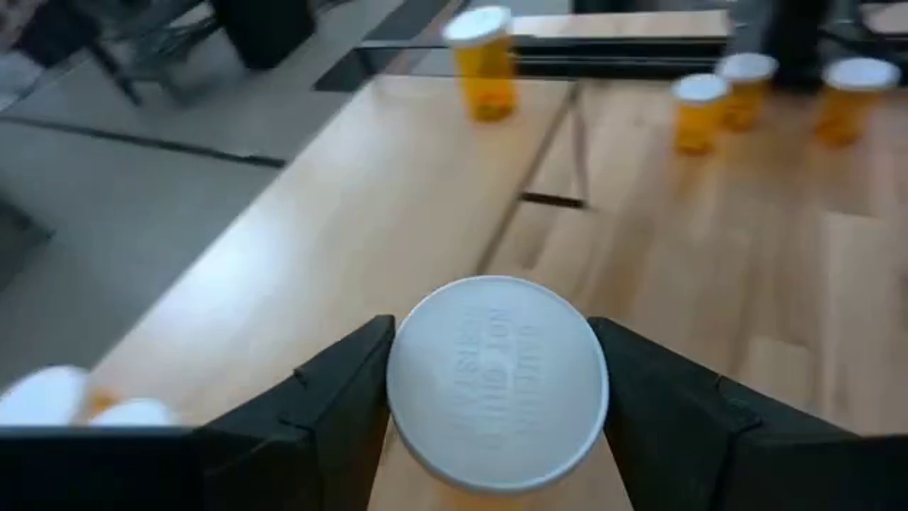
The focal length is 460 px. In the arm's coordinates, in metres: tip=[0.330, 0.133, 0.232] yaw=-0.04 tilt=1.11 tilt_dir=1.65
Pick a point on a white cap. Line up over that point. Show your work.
White cap: at (498, 382)
Spot straight below the gripper: (499, 339)
Error right in the picture ≈ 0.001 m
Error up in the picture ≈ -0.017 m
Picture right, in the arm's axes = (cos(yaw), sin(yaw)) = (cos(-0.04), sin(-0.04)) = (0.999, -0.040)
Picture up, in the arm's axes = (-sin(yaw), cos(yaw)) = (0.040, 0.999)
Move = error right * picture right + error up * picture up = 0.001 * (0.999, -0.040) + (-0.017) * (0.040, 0.999) = (0.000, -0.017) m
New position = tip + move = (0.330, 0.133) + (0.000, -0.017) = (0.330, 0.116) m
Length of the move = sqrt(0.000^2 + (-0.017)^2) = 0.017 m
Lined up to begin with (within 0.02 m)? 0.017 < 0.02, so yes
